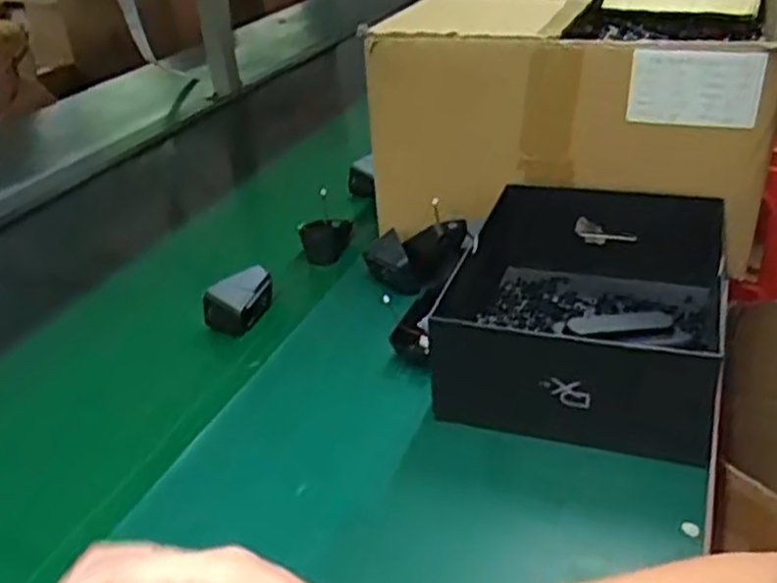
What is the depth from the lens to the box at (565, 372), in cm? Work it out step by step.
Edges: (429, 325), (723, 325)
True span across the line of sight ≈ 23.1 cm
Span in the image = 723 - 429 = 294 px
Focal length ≈ 770 px
Distance = focal length × true span / span in the image = 770 × 23.1 / 294 = 60.5 cm
